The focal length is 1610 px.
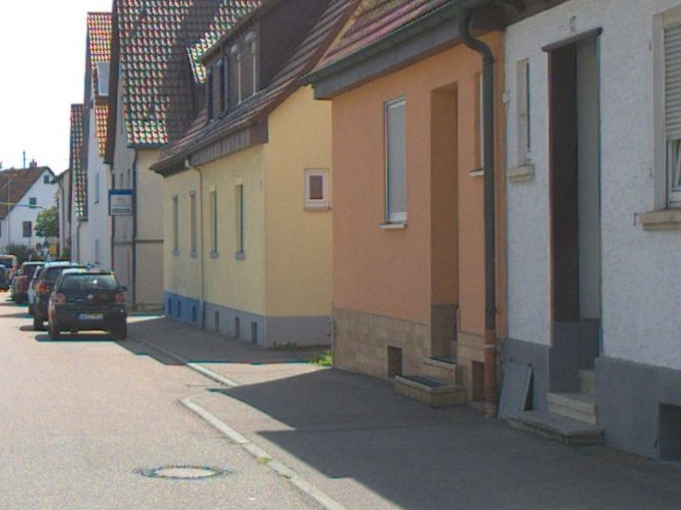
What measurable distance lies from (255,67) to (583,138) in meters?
19.2

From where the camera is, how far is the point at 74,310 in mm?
33442

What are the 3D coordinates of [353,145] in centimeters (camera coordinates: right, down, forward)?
(16, -138, 2153)

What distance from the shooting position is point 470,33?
611 inches

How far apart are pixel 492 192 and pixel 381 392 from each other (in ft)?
11.5

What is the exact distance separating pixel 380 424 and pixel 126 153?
134 feet

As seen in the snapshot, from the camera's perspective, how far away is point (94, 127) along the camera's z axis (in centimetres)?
7088

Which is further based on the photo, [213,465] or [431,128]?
[431,128]

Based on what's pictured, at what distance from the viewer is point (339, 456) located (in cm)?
1271

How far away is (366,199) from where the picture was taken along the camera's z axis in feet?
68.5

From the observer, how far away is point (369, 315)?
20.7 metres

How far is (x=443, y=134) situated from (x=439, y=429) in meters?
4.44

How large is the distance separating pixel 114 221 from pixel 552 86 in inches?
1811

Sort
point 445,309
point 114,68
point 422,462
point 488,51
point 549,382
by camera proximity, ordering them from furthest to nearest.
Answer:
1. point 114,68
2. point 445,309
3. point 488,51
4. point 549,382
5. point 422,462

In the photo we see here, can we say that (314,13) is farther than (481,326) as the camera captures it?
Yes

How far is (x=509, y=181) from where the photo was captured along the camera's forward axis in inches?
606

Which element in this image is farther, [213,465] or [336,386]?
[336,386]

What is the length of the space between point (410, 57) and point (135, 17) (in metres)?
37.2

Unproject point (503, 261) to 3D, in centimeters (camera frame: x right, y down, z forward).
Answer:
(151, 6, 1545)

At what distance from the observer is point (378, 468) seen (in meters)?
12.0

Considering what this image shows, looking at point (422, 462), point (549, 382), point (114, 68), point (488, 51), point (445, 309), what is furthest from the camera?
point (114, 68)

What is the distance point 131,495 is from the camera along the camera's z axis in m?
10.7

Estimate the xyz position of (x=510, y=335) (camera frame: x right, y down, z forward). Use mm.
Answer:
(1573, 718, 15403)
